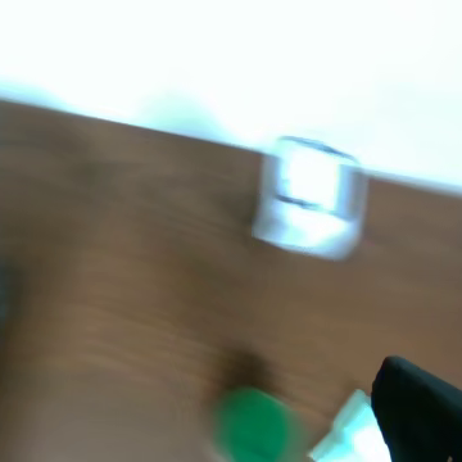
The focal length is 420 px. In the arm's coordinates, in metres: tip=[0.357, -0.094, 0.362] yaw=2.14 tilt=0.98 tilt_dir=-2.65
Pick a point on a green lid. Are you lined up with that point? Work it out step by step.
Green lid: at (256, 431)
Where the gripper would land if lowered straight down: (129, 448)
Gap right in the image ≈ 0.108 m
Gap up in the image ≈ 0.011 m
Image right, in the arm's axes = (cos(yaw), sin(yaw)) = (cos(2.14), sin(2.14)) = (-0.539, 0.842)
Image up, in the arm's axes = (-sin(yaw), cos(yaw)) = (-0.842, -0.539)
Move = gap right × image right + gap up × image up = 0.108 × (-0.539, 0.842) + 0.011 × (-0.842, -0.539) = (-0.067, 0.085) m
New position = tip + move = (0.357, -0.094) + (-0.067, 0.085) = (0.290, -0.009) m
Distance to move = √((-0.067)² + 0.085²) = 0.108 m
Lined up (within 0.02 m)? 0.108 ≥ 0.02, so no
